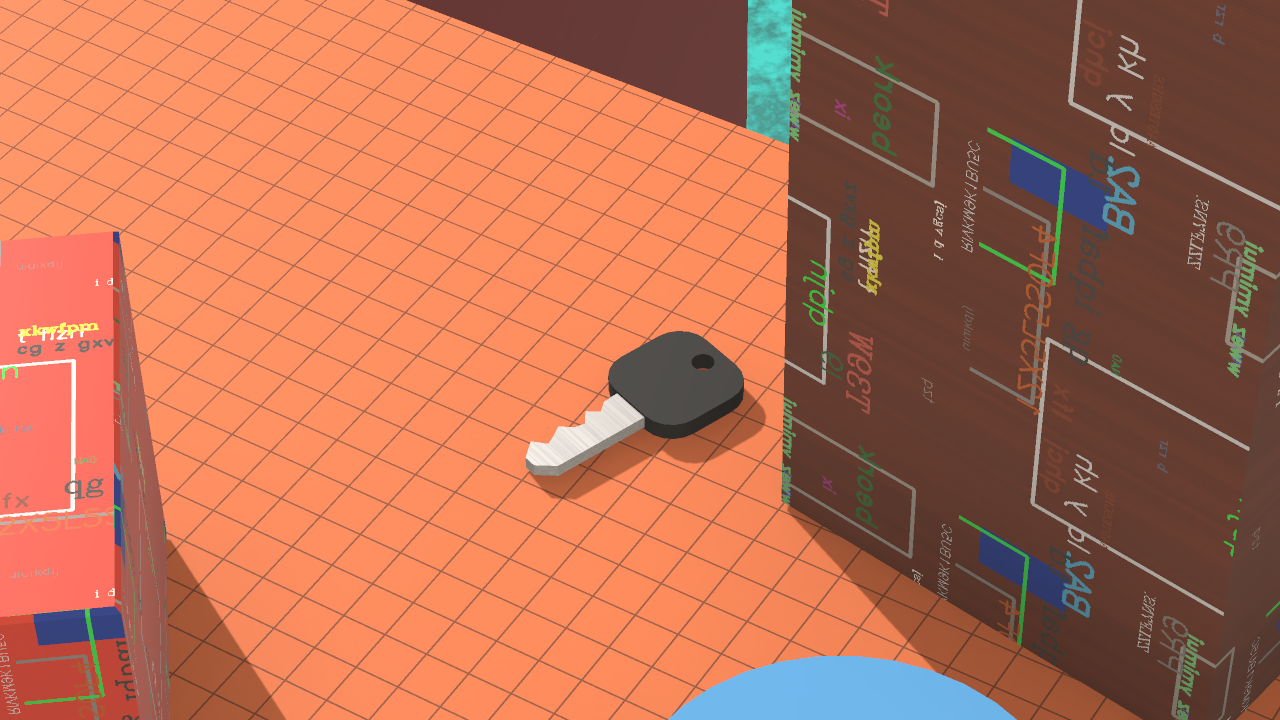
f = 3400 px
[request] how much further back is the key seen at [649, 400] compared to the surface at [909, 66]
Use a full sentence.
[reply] Taking the surface at [909, 66] as the reference, the key seen at [649, 400] is farther away by 9.5 centimetres.
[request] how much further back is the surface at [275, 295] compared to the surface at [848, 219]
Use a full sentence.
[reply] Taking the surface at [848, 219] as the reference, the surface at [275, 295] is farther away by 9.2 centimetres.
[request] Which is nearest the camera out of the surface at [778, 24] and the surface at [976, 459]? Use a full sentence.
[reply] Of the two, the surface at [778, 24] and the surface at [976, 459], the one nearest the camera is the surface at [976, 459].
